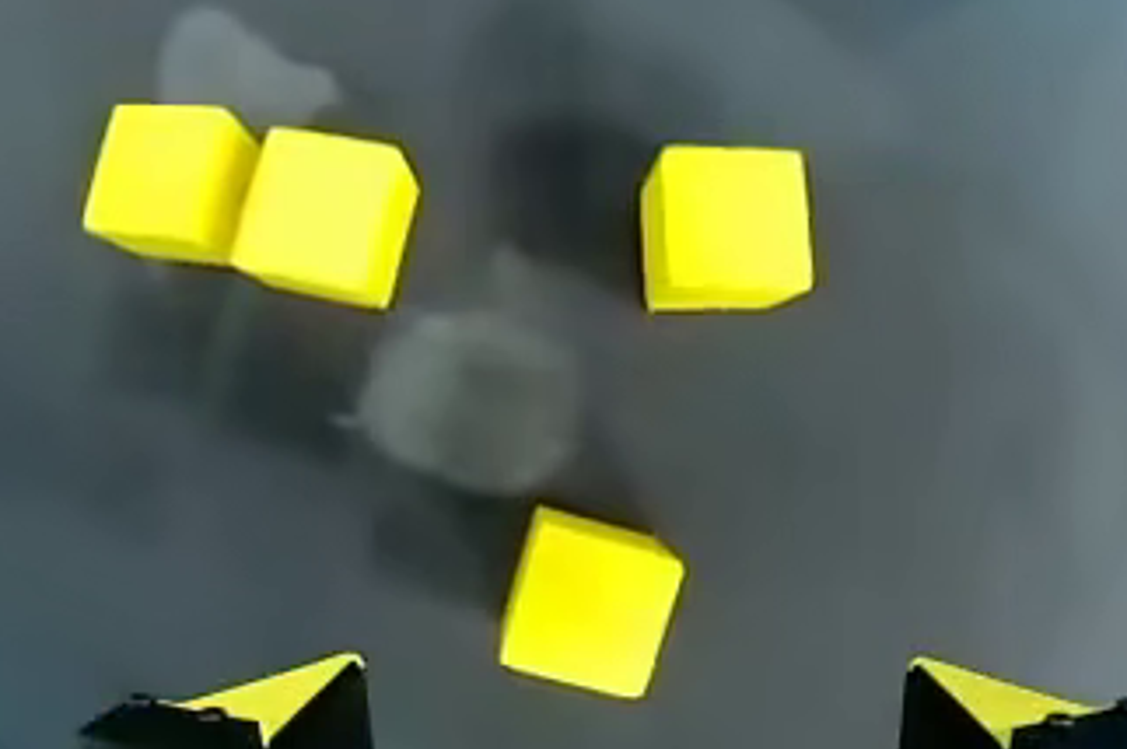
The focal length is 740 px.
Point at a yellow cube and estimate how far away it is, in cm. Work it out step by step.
Pixel: (593, 586)
Edge pixels: (517, 584), (665, 627)
Apparent span = sqrt((665 - 517)^2 + (627 - 584)^2) = 154 px
True span: about 3.1 cm
Distance = focal length * true span / apparent span = 740 * 3.1 / 154 = 14.9 cm
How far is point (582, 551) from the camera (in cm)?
14.3
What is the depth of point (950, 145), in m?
0.187
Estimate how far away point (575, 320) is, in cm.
17.0
